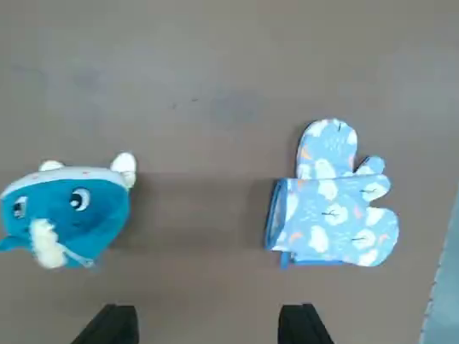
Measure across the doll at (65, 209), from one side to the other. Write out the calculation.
True size ≈ 11.2 cm
Opposite edges: (65, 165), (67, 266)
Apparent size = √((67 − 65)² + (266 − 165)²) = 101 px
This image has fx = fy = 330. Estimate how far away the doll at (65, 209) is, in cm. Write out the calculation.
Distance = focal length × true size ÷ apparent size = 330 × 11.2 ÷ 101 = 36.6 cm
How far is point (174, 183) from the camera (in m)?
0.54
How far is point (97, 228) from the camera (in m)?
0.36
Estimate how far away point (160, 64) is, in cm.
49.2
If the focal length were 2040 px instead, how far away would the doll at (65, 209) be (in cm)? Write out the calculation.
Distance = focal length × true size ÷ apparent size = 2040 × 11.2 ÷ 101 = 226.2 cm
